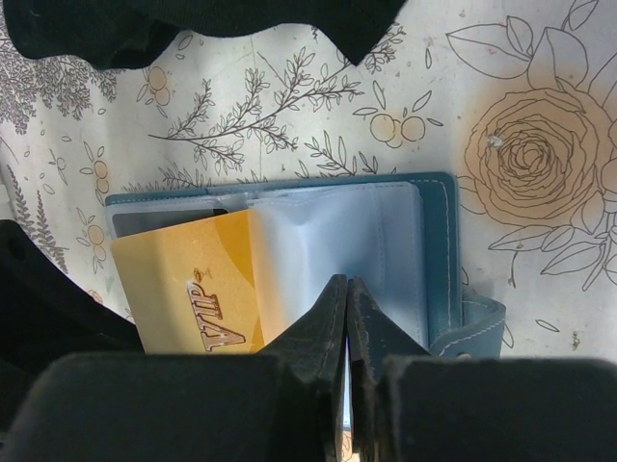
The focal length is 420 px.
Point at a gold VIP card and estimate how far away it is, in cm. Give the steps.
Location: (185, 262)
Endpoints: (127, 295), (252, 281)
Size in pixels = √((252 - 127)² + (295 - 281)²) = 126 px
Physical size ≈ 4.6 cm
Depth = focal length × physical size / size in pixels = 420 × 4.6 / 126 = 15.3 cm
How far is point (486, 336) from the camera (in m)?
0.138
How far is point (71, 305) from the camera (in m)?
0.146
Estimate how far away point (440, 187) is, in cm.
13.6
